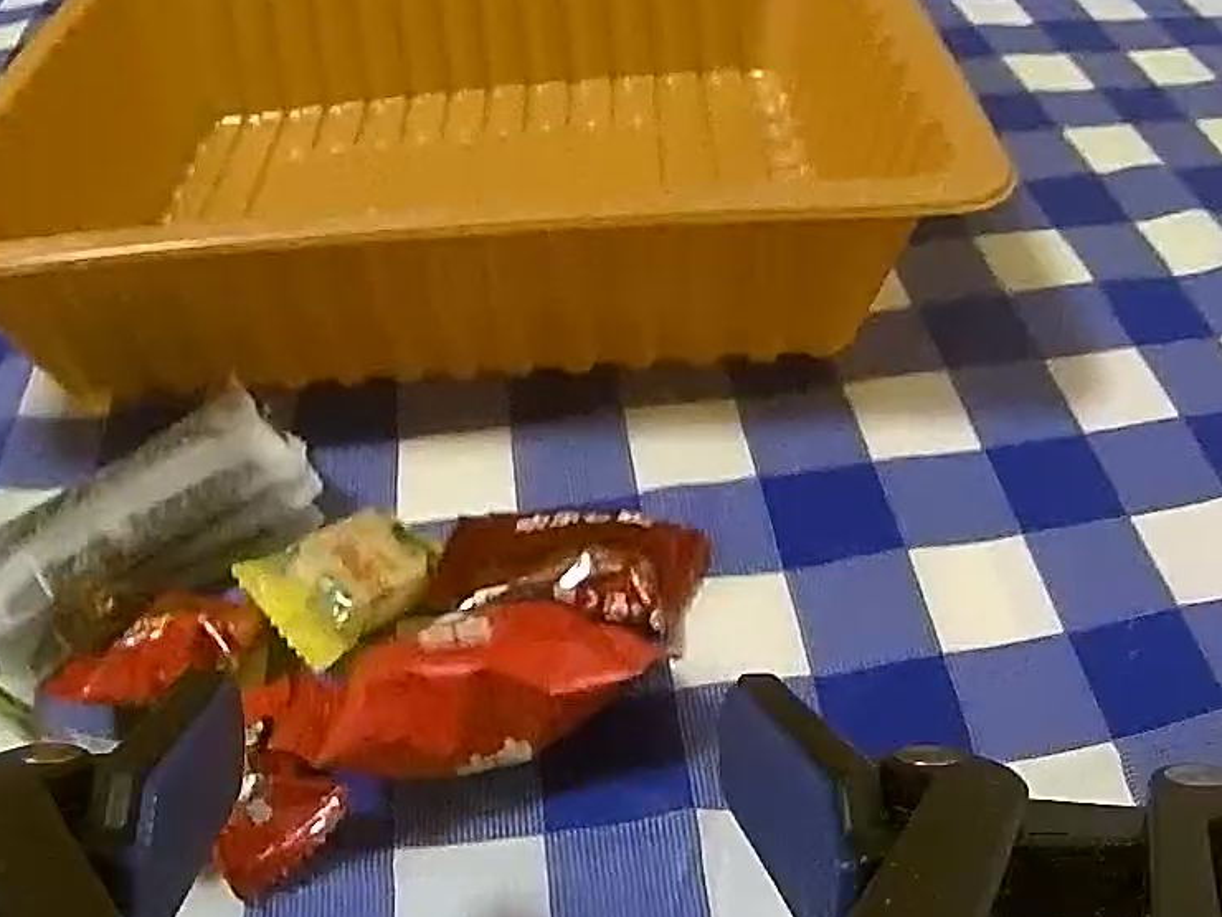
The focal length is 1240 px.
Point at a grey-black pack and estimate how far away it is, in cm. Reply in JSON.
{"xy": [152, 506], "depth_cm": 26.8}
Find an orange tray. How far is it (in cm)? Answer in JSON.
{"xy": [880, 35], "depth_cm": 31.0}
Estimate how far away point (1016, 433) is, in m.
0.275
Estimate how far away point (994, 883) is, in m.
0.073
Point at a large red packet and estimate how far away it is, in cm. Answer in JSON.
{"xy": [484, 666], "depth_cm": 21.1}
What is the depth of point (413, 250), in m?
0.273
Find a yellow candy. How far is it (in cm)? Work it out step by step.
Pixel: (341, 564)
Edge pixels: (269, 625), (412, 529)
Span in pixels = √((412 - 269)² + (625 - 529)²) = 172 px
Real span ≈ 3.7 cm
Depth = focal length · real span / span in pixels = 1240 · 3.7 / 172 = 26.7 cm
